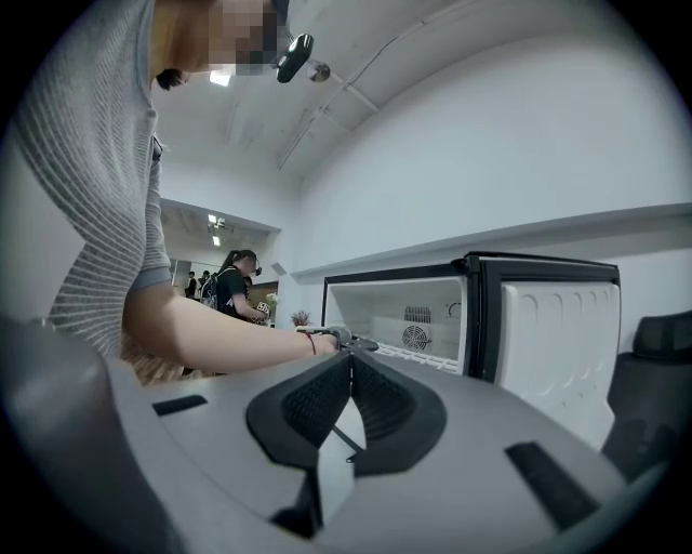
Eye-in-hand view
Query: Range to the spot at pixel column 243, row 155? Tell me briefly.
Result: The range from the camera to the spot at pixel column 243, row 155 is 1.92m.
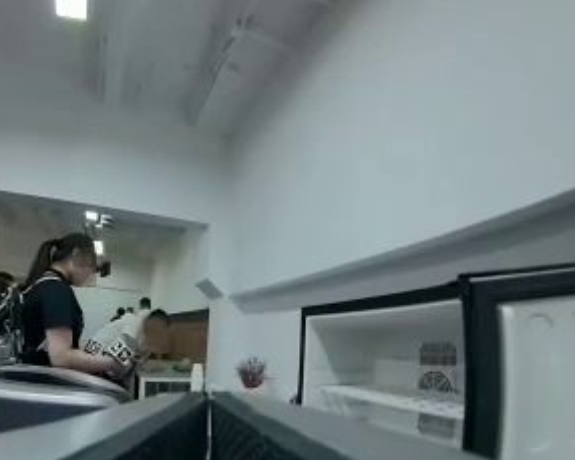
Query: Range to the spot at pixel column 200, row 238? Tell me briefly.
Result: The range from the camera to the spot at pixel column 200, row 238 is 2.91m.
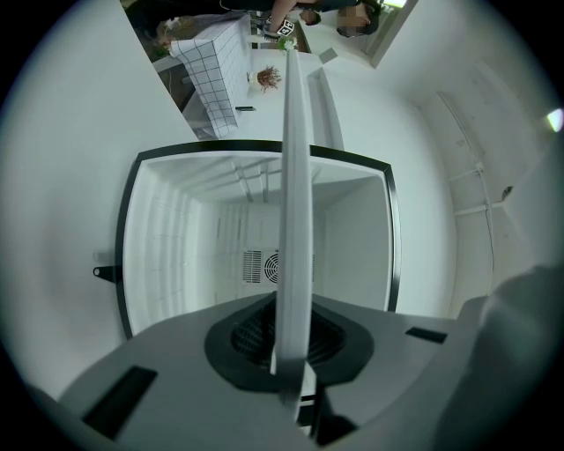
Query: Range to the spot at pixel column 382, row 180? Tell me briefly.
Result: The range from the camera to the spot at pixel column 382, row 180 is 0.19m.
